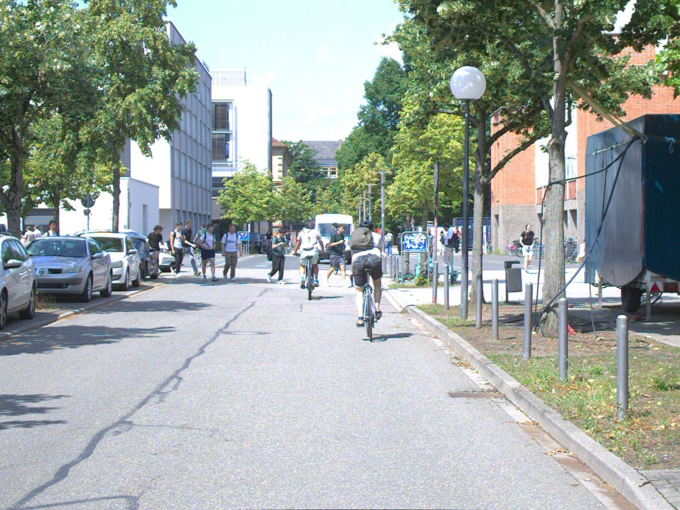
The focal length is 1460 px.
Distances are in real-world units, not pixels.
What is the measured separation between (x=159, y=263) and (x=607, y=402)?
3307cm

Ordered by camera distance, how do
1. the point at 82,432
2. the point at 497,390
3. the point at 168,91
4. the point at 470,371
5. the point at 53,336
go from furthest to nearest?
the point at 168,91
the point at 53,336
the point at 470,371
the point at 497,390
the point at 82,432

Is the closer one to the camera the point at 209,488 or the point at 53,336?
the point at 209,488

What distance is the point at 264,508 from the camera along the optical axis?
26.1 ft

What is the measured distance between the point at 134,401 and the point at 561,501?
5.81 metres

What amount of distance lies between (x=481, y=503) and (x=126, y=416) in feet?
14.7

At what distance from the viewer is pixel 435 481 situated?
8952mm

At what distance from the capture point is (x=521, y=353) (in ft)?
56.2

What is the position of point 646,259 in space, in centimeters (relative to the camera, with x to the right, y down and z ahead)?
(455, 7, 2163)

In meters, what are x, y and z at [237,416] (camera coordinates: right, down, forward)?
(-0.85, 1.33, 12.09)

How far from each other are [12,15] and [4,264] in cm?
542

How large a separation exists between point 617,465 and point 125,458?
127 inches

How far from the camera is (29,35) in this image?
84.7 feet

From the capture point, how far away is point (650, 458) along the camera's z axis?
9260 mm

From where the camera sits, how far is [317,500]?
824 cm

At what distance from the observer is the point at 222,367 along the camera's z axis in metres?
16.4

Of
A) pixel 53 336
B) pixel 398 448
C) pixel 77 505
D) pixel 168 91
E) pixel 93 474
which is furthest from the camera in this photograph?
pixel 168 91

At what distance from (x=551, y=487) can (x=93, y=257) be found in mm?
23239

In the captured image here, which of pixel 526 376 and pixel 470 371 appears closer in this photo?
pixel 526 376

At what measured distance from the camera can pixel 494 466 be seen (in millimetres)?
9548

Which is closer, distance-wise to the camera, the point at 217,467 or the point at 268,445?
the point at 217,467

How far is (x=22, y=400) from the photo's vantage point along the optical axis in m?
13.3

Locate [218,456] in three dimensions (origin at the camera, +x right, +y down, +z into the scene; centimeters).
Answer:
(-82, 136, 987)
